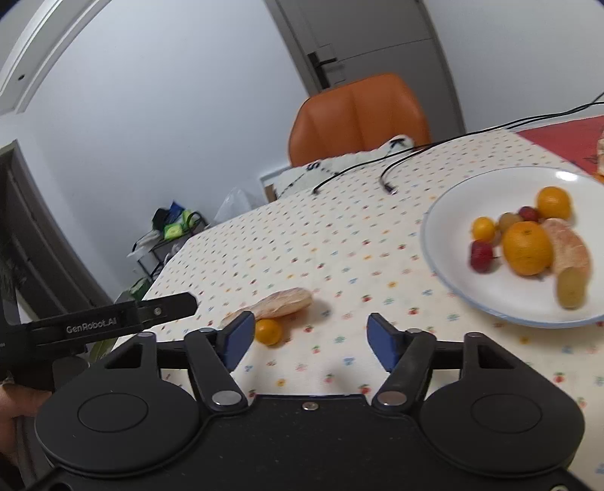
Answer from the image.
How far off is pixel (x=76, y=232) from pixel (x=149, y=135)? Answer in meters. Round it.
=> approximately 1.38 meters
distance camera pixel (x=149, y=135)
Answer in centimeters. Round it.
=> approximately 160 centimeters
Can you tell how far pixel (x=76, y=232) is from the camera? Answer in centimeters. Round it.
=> approximately 203 centimeters
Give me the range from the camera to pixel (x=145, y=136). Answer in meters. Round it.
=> approximately 1.60 meters
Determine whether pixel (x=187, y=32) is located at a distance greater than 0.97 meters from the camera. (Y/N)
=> Y
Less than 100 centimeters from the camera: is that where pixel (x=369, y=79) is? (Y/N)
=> Y
